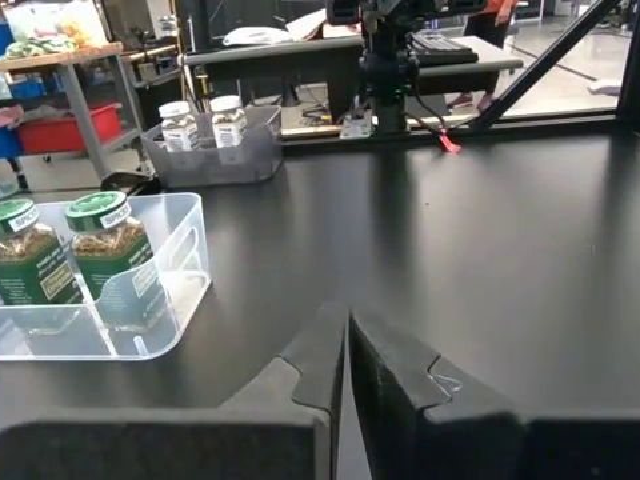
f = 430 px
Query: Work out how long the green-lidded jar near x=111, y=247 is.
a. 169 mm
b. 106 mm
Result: b.
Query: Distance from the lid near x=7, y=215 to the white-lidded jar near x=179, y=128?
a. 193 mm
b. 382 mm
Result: b.
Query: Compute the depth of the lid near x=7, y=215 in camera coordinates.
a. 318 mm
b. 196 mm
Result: a.
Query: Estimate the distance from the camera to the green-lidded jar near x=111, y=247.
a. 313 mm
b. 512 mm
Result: a.
